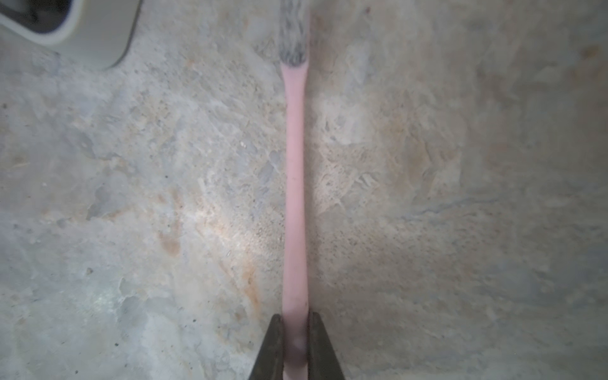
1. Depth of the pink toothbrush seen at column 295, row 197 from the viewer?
Somewhere near 89 mm.
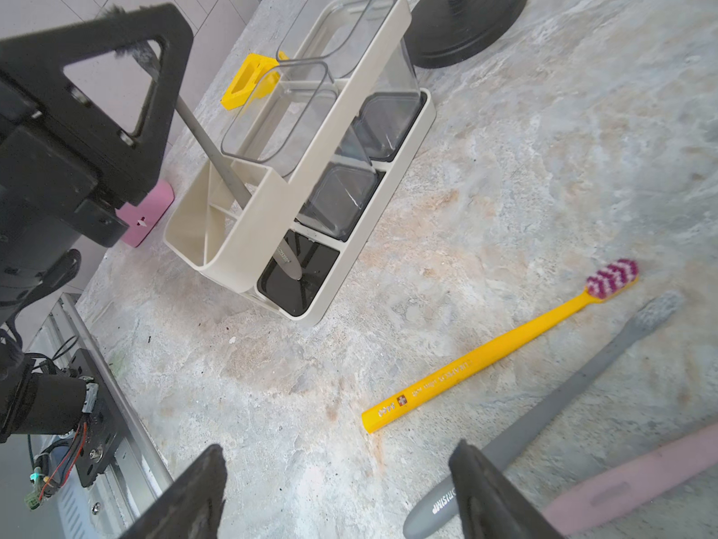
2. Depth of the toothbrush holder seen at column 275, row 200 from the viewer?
Somewhere near 188 mm.
